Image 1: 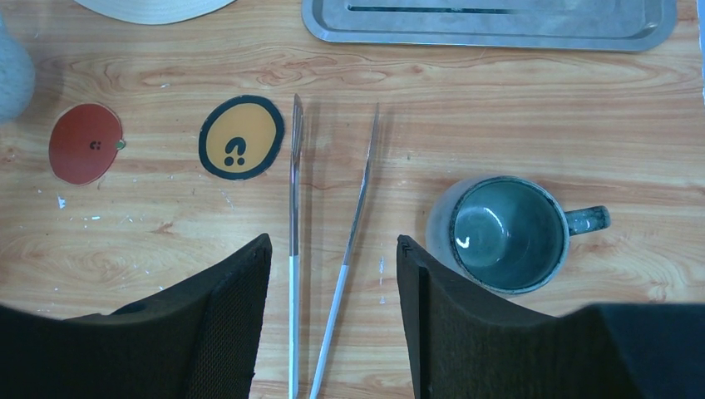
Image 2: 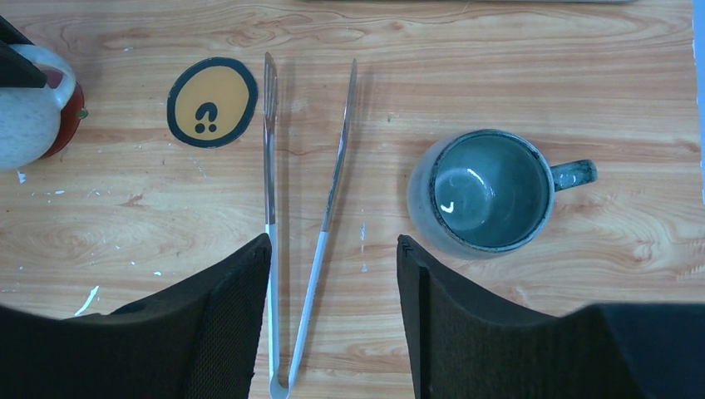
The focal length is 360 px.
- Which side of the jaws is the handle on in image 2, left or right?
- Right
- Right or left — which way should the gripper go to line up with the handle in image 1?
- Right
